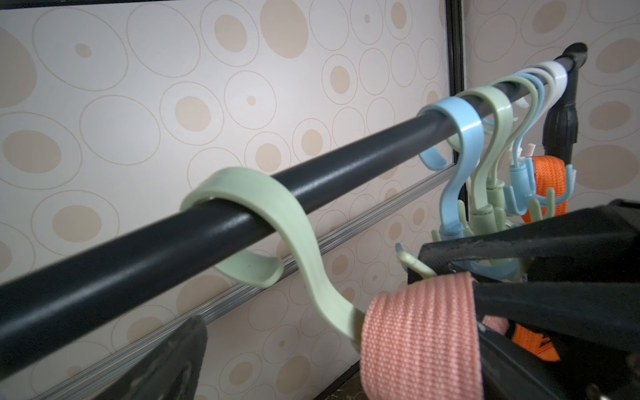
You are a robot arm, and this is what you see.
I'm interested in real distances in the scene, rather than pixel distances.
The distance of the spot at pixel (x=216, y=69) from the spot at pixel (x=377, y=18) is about 42 cm.
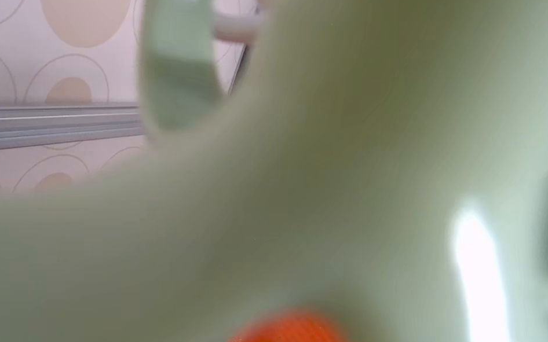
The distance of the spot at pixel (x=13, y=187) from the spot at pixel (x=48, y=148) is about 5 cm.
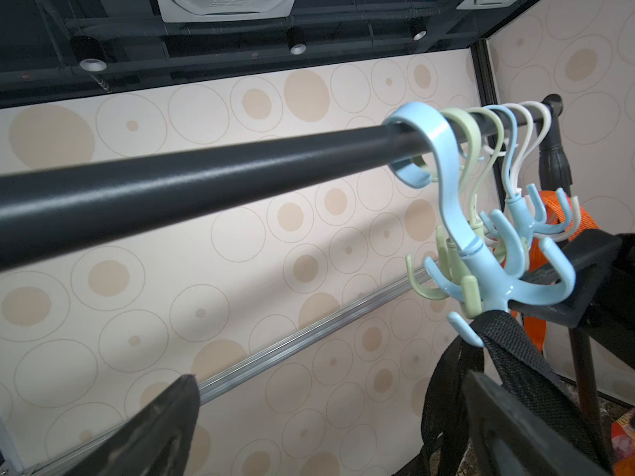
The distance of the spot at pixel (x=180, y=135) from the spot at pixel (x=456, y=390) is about 56 cm.
